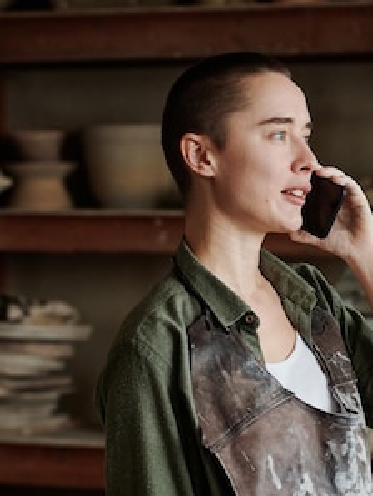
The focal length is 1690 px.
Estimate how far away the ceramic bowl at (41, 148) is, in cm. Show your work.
Opposite edges: (11, 142), (64, 142)
Physical size ≈ 17.1 cm
Size in pixels = 64 − 11 = 53 px
Distance from the camera = focal length × physical size / size in pixels = 1690 × 17.1 / 53 = 545.3 cm
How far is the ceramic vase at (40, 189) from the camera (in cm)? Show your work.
Opposite edges: (6, 167), (75, 167)
Physical size ≈ 22.0 cm
Size in pixels = 75 − 6 = 69 px
Distance from the camera = focal length × physical size / size in pixels = 1690 × 22.0 / 69 = 538.8 cm
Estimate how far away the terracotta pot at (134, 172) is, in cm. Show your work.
Opposite edges: (86, 175), (171, 175)
Physical size ≈ 26.7 cm
Size in pixels = 171 − 86 = 85 px
Distance from the camera = focal length × physical size / size in pixels = 1690 × 26.7 / 85 = 530.9 cm
